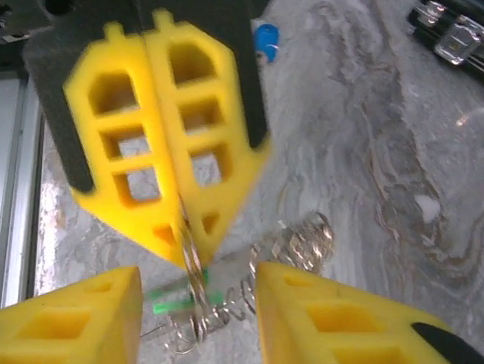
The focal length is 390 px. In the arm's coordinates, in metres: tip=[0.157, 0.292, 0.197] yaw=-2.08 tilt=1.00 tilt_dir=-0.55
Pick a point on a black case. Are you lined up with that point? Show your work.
Black case: at (460, 19)
Where the gripper would land, going straight down: (184, 342)
Error right in the picture ≈ 0.229 m
Error up in the picture ≈ 0.230 m
Picture right, in the arm's axes = (cos(yaw), sin(yaw)) = (cos(-2.08), sin(-2.08)) = (-0.487, -0.873)
Picture up, in the arm's axes = (-sin(yaw), cos(yaw)) = (0.873, -0.487)
Move = error right × picture right + error up × picture up = 0.229 × (-0.487, -0.873) + 0.230 × (0.873, -0.487) = (0.089, -0.312) m
New position = tip + move = (0.157, 0.292) + (0.089, -0.312) = (0.246, -0.020) m
Length of the move = √(0.089² + (-0.312)²) = 0.324 m
Lined up (within 0.02 m)? 0.324 ≥ 0.02, so no
